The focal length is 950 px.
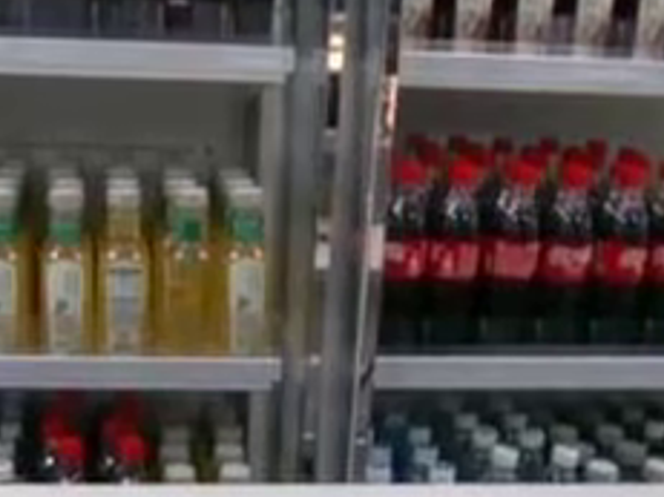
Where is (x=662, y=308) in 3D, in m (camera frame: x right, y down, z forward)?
(0.410, 0.081, 1.282)

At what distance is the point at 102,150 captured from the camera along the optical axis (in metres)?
1.392

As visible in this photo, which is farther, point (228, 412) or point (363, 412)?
point (228, 412)

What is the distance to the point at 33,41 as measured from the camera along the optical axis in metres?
1.030

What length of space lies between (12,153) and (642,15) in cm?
84.0

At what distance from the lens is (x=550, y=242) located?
122.8 cm

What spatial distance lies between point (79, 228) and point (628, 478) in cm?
79.8

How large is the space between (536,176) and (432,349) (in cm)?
24.2

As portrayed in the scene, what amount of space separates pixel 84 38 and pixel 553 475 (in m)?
0.793

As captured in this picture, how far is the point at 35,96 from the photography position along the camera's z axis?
1.354 m

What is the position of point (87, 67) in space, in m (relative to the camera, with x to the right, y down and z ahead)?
(-0.273, -0.200, 1.050)

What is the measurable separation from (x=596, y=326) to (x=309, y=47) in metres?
0.512

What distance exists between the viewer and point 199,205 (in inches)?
43.89

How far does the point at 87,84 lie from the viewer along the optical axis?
4.501 feet

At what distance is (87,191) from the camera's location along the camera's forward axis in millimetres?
1165

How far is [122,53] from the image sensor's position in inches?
41.55

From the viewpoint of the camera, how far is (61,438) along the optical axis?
1.126 meters

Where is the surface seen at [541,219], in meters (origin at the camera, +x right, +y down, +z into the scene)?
(0.252, -0.032, 1.246)

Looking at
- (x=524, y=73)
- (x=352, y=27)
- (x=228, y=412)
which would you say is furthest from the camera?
(x=228, y=412)

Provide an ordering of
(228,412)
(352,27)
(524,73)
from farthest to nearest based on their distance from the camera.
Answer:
(228,412), (524,73), (352,27)

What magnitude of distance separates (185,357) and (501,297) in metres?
0.398

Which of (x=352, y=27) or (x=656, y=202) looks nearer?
(x=352, y=27)

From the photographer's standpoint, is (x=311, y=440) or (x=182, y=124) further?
(x=182, y=124)
